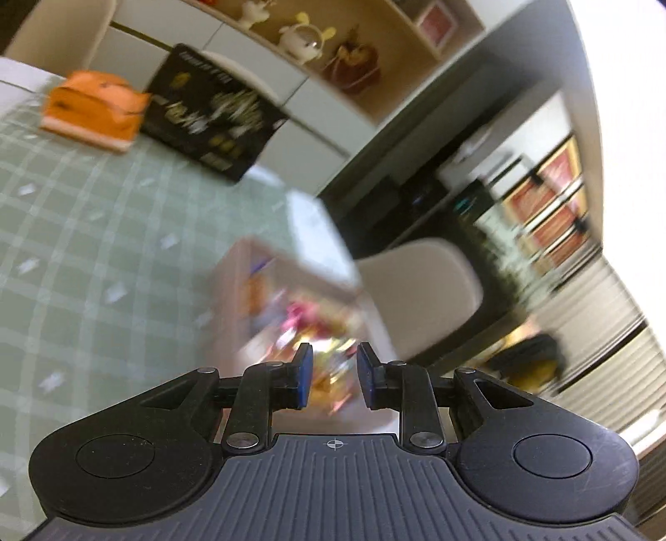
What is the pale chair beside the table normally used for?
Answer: It is normally used for sitting on.
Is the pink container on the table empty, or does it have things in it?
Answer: It has things in it
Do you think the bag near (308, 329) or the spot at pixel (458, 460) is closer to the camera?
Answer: The nearer one is the spot at pixel (458, 460).
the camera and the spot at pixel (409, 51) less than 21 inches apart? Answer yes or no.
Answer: no
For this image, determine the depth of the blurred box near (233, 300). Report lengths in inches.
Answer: 10.6 inches or so.
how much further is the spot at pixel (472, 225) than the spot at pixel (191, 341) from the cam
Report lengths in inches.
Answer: Approximately 72.0 inches.
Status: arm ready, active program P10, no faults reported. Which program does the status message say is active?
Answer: P10
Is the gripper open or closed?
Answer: Open
